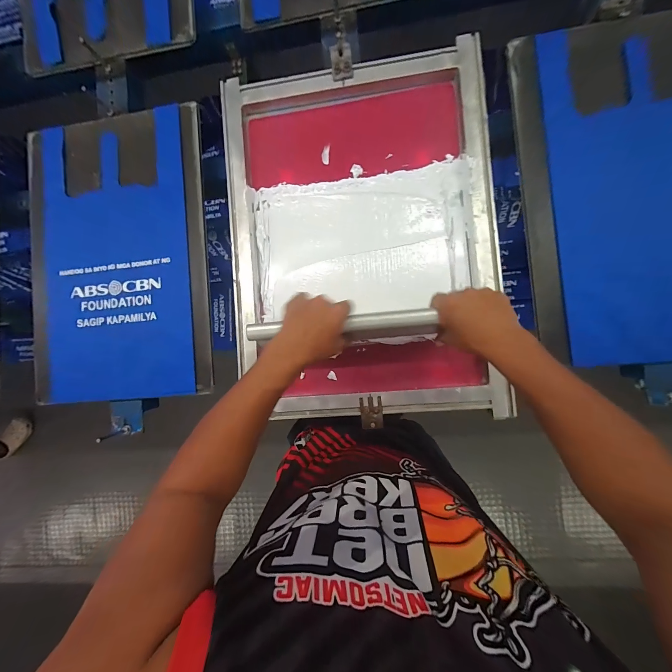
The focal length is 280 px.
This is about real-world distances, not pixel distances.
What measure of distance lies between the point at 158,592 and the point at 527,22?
105.0cm

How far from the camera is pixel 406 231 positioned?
20.82 inches

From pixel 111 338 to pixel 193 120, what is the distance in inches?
19.14

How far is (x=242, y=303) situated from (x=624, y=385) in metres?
0.722

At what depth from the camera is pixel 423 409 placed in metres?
0.507

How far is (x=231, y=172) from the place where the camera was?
1.798ft

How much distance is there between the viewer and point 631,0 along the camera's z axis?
0.493m

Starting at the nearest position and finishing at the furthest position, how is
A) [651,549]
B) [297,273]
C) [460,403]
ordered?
[651,549] → [460,403] → [297,273]

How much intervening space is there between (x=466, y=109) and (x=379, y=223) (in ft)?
0.819

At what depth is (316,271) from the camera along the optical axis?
0.549 m

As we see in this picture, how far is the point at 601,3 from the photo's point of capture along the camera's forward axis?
1.686 feet

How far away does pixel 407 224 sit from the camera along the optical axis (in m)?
0.528

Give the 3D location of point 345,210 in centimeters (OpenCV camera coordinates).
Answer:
(1.8, -23.9, 54.3)

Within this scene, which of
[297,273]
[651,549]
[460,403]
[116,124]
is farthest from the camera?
[116,124]

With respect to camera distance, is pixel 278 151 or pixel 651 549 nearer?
pixel 651 549

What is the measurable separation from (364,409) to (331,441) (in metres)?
0.100

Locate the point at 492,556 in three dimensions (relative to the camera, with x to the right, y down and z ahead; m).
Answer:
(0.129, 0.181, 0.234)

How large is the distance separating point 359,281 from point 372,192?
0.168m

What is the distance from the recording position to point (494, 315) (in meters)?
0.329

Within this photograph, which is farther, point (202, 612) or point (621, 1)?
point (621, 1)

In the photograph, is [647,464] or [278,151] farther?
[278,151]

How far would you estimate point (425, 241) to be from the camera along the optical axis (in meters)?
0.529

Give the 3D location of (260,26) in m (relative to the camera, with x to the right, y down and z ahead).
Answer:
(-0.156, -0.635, 0.584)
